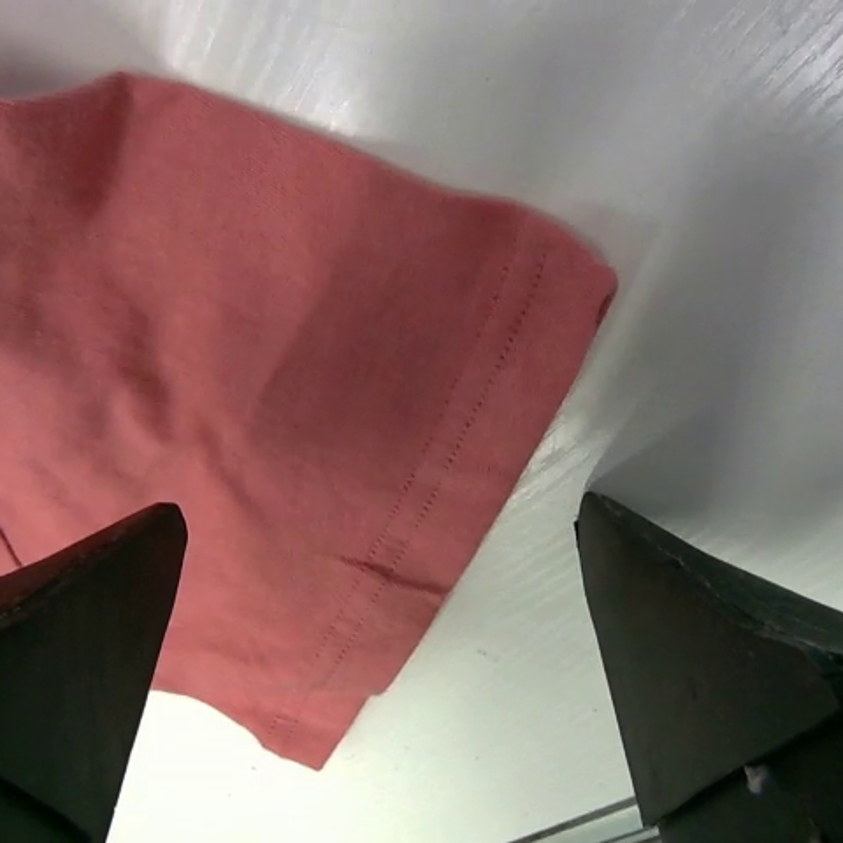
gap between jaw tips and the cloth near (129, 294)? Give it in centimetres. Roughly 7.2 cm
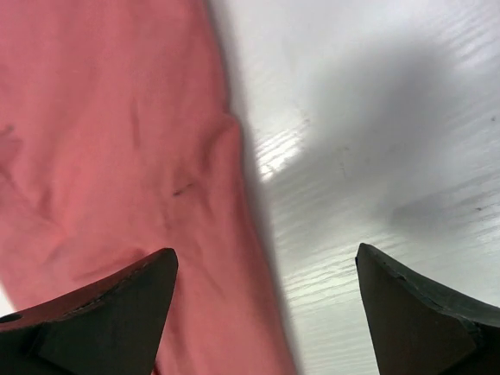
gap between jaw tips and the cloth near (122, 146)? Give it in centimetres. Roughly 11.5 cm
